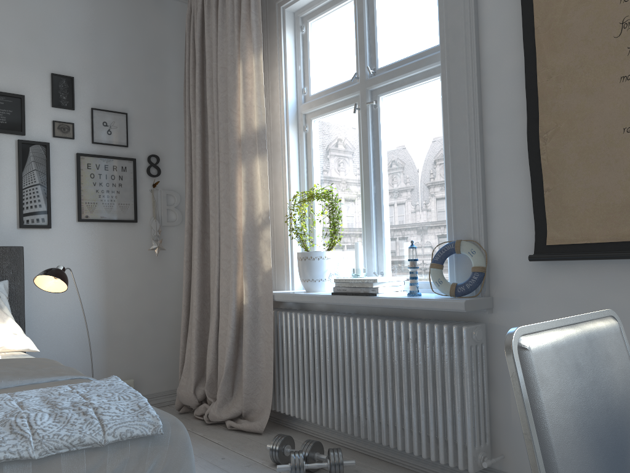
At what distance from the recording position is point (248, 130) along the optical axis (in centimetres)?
296

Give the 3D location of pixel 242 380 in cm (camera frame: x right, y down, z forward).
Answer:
(-40, 74, 302)

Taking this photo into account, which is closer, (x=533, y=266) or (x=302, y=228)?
(x=533, y=266)

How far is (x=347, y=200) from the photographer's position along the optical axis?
9.49 ft

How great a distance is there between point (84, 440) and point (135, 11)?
3.17 m

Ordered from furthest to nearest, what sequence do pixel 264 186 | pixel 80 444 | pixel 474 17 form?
pixel 264 186 → pixel 474 17 → pixel 80 444

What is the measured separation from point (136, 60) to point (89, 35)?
31 cm

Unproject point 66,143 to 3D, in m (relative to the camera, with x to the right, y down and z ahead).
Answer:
(-1.49, -0.62, 3.27)

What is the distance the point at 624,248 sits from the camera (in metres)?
1.71

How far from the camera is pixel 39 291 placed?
3143 mm

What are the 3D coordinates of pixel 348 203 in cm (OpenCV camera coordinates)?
(18, -23, 289)

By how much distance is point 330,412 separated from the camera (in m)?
2.61

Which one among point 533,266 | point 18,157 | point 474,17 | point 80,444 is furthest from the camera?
point 18,157

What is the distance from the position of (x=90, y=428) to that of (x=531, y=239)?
1.56 meters

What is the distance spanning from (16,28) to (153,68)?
82 cm

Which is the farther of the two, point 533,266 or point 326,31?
point 326,31

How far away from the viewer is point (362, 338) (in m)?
2.46

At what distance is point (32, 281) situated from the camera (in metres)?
3.12

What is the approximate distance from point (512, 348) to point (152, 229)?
10.0 ft

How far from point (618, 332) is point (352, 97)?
79.7 inches

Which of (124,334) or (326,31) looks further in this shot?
(124,334)

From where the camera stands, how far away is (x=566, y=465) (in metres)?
0.83

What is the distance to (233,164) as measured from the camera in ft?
9.84
